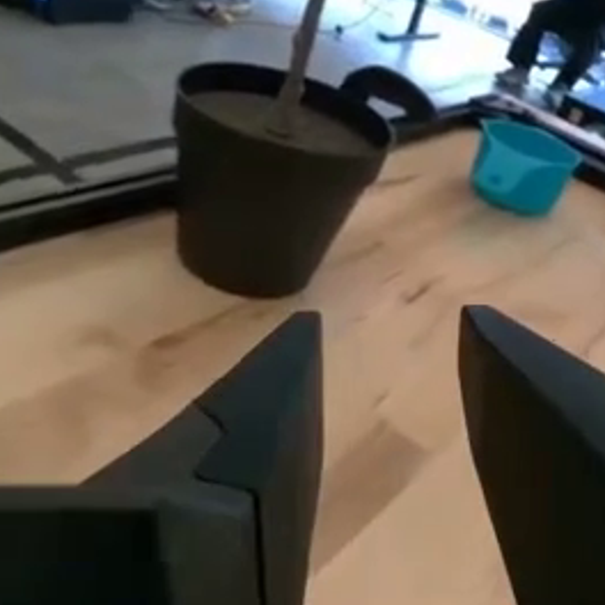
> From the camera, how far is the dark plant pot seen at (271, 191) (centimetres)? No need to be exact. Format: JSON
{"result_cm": 37}
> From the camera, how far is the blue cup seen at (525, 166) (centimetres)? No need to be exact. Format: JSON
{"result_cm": 60}
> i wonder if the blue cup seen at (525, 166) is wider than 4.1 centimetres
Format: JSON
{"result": true}
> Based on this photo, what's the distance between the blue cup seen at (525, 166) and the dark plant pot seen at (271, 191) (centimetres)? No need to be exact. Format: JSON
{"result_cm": 30}
